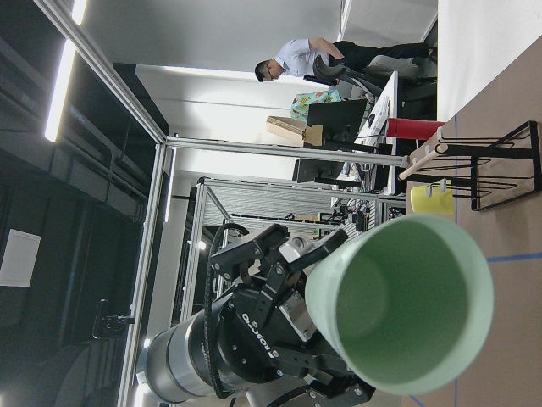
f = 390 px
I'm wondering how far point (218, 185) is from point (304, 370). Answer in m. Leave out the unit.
1.837
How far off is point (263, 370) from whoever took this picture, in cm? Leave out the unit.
31.2
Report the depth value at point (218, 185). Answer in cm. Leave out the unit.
208.3
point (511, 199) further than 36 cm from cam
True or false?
True.
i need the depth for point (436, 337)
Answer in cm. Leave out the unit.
18.9
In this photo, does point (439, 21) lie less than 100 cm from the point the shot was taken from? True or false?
False.
